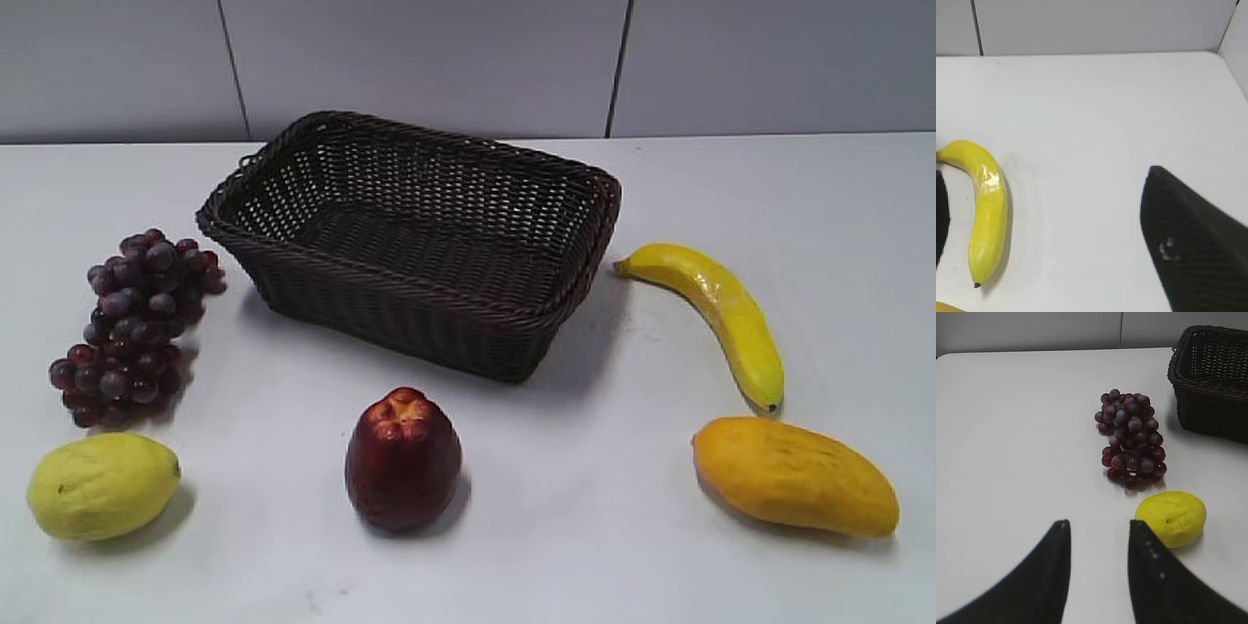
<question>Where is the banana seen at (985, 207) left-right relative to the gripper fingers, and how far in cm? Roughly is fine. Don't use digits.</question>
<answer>Six centimetres to the left.</answer>
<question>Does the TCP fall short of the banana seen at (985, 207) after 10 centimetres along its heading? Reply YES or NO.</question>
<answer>YES.</answer>
